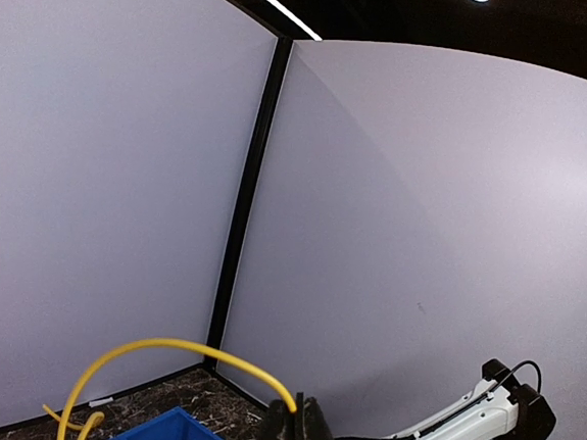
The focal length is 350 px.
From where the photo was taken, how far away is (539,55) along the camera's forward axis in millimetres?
2325

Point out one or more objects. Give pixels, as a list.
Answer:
- yellow cable [173,343]

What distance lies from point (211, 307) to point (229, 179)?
36.6cm

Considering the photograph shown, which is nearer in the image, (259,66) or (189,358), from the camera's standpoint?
(259,66)

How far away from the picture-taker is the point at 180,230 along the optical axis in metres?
0.781

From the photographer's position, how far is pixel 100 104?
0.530 m

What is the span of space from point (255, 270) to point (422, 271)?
17.18 inches

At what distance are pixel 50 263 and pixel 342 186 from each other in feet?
2.052

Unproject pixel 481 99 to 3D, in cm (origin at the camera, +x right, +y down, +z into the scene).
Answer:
(37.6, -24.2, 60.5)

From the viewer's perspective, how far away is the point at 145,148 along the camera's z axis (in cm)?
64.2

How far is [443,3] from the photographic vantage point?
2511mm

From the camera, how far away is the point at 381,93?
726mm

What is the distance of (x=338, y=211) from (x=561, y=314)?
53.1 centimetres

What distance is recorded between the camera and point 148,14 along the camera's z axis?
541 mm

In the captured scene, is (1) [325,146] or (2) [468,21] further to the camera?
(2) [468,21]

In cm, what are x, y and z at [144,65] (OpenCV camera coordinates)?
(-27.9, -29.2, 57.7)

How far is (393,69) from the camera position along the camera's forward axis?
2.322 ft

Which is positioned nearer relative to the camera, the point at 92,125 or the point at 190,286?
the point at 92,125
